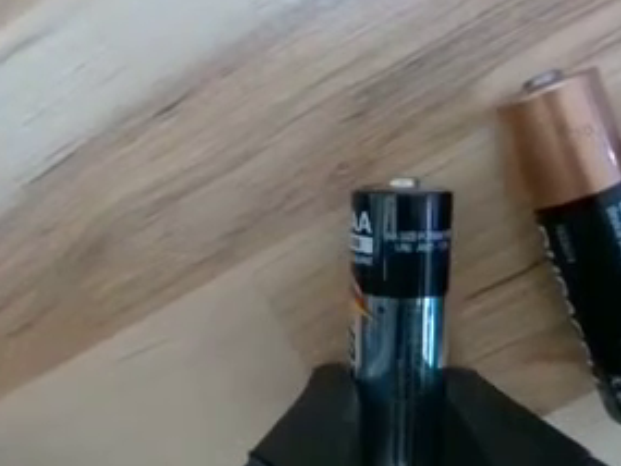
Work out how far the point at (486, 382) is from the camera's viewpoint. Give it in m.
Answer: around 0.094m
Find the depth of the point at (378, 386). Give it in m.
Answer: around 0.093m
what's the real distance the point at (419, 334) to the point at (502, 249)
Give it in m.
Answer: around 0.019m
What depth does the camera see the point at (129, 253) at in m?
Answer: around 0.110m
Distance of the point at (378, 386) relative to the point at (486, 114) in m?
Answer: around 0.039m
